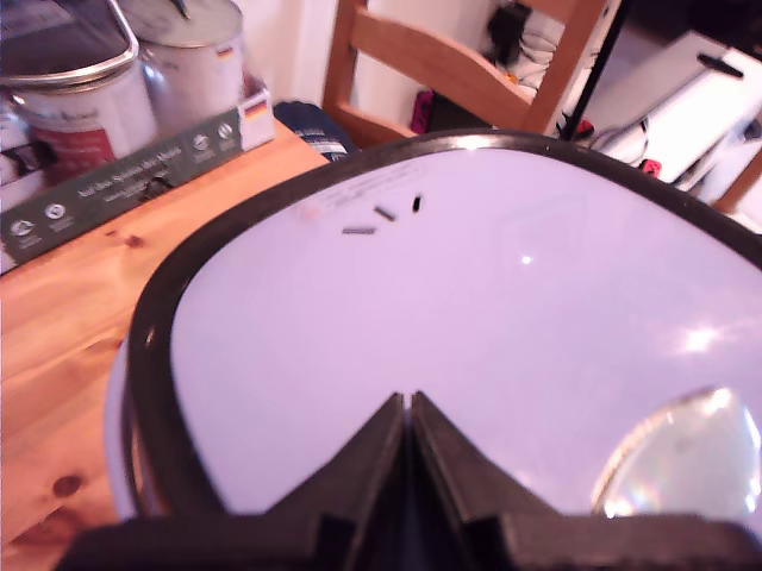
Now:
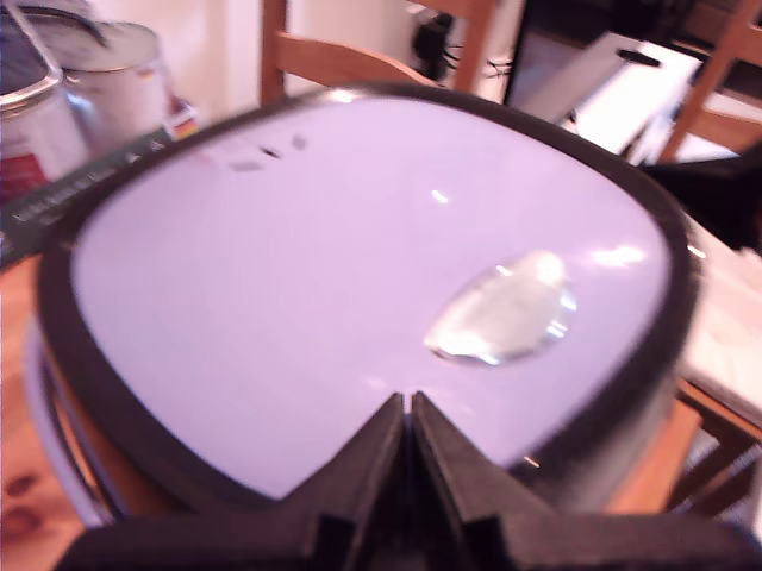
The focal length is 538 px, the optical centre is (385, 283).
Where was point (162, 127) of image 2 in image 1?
[234, 109]
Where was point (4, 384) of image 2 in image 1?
[54, 372]
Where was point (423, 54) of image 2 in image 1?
[497, 38]
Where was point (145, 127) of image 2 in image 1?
[217, 109]
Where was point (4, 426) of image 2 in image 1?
[51, 418]
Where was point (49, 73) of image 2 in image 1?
[130, 47]
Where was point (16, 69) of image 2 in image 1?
[91, 34]
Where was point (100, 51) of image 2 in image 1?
[179, 23]
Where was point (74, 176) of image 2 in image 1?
[142, 154]
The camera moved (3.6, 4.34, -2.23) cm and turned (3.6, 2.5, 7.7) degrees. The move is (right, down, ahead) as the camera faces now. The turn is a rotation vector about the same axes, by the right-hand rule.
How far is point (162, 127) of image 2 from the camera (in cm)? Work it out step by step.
Same point in image 1: (234, 109)
Lens distortion: small
Corrected for the turn = (234, 109) rotated by (-3.6, -2.5, -7.7) degrees = (191, 167)
Shift in y = 167 − 127 = 40 px
Pixels from centre = 167 − 283 = -116 px
Depth = (focal length × move down − pixels from centre × move ahead) / shift = (538 × 4.34 − (-116) × (-2.23)) / 40 = (2334.92 − 258.68) / 40 = 2076.24 / 40 = 51.9 cm
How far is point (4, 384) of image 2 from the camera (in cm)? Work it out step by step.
Same point in image 1: (54, 372)
Lens distortion: small
Corrected for the turn = (54, 372) rotated by (-3.6, -2.5, -7.7) degrees = (33, 457)
Shift in y = 457 − 384 = 73 px
Pixels from centre = 457 − 283 = 174 px
Depth = (focal length × move down − pixels from centre × move ahead) / shift = (538 × 4.34 − 174 × (-2.23)) / 73 = (2334.92 − (-388.02)) / 73 = 2722.94 / 73 = 37.3 cm
